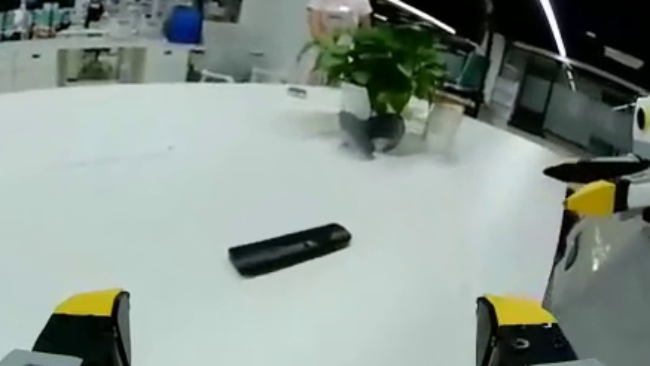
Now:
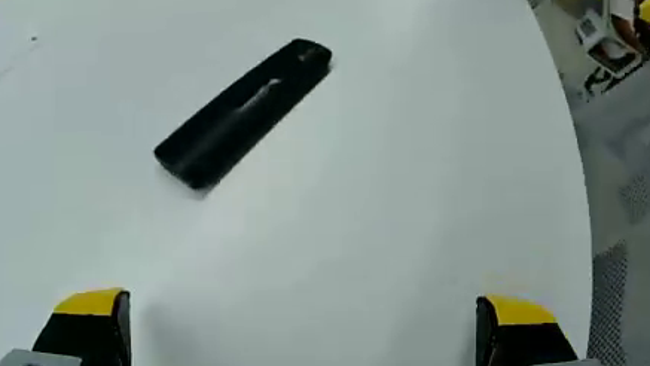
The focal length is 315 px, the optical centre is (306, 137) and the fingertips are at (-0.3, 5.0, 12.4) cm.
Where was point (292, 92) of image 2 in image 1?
[318, 251]
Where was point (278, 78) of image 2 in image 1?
[313, 241]
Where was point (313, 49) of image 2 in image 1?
[342, 232]
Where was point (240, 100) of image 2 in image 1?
[286, 243]
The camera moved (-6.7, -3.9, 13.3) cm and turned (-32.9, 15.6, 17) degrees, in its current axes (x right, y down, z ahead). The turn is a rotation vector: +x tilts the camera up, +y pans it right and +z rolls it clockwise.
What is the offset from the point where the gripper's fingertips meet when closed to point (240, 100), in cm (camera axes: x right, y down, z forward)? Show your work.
Match in image 1: (286, 243)
Lens distortion: too large to triangulate
Depth by eye ≈ 21.1 cm
Right of the camera = (x − centre x) × depth / focal length = (240 − 306) × 21.1 / 315 = -4.4 cm
Down from the camera = (y − centre y) × depth / focal length = (100 − 137) × 21.1 / 315 = -2.5 cm
From the fingertips = (right, down, depth) − fingertips = (-4.4, -2.5, 21.1) − (-0.3, 5.0, 12.4) = (-4.1, -7.5, 8.7) cm
Between the fingers? no
